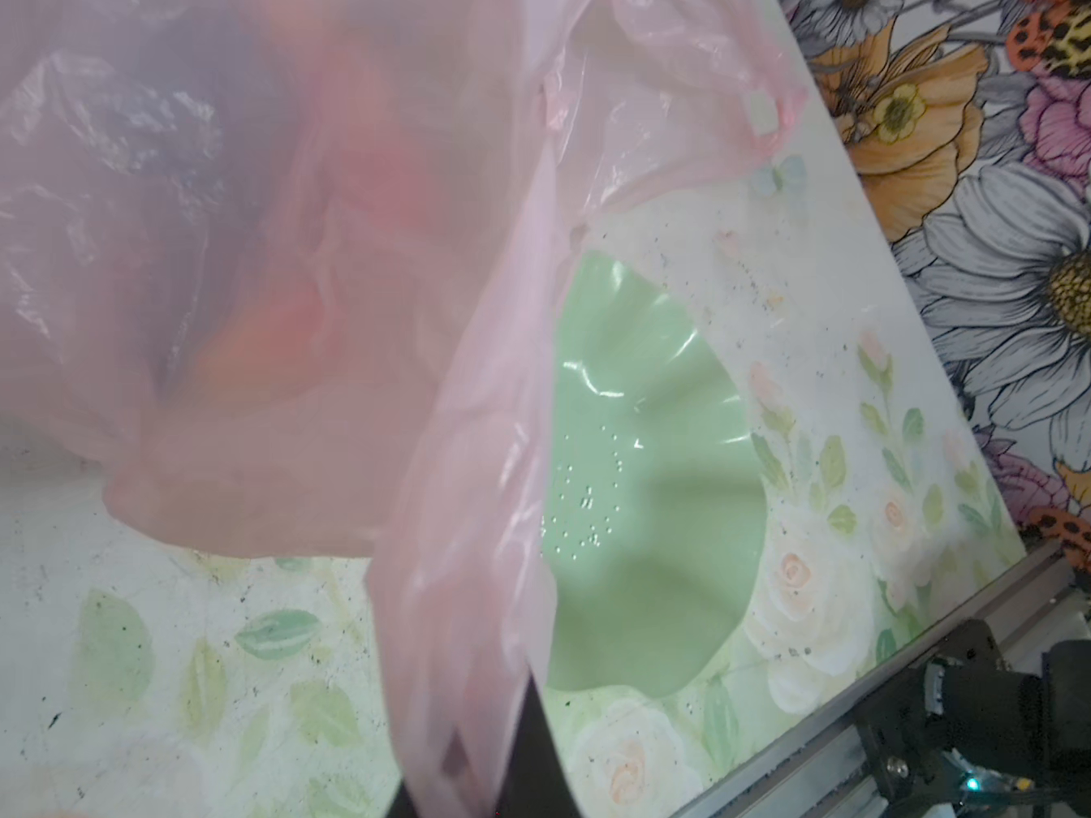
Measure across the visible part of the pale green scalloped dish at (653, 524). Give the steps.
Actual size ≈ 21.0 cm
Opposite edges: (642, 691), (670, 297)
Apparent size = sqrt((670 - 642)^2 + (691 - 297)^2) = 395 px
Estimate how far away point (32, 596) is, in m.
0.227
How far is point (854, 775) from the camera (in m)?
0.381
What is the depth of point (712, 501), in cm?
34.5
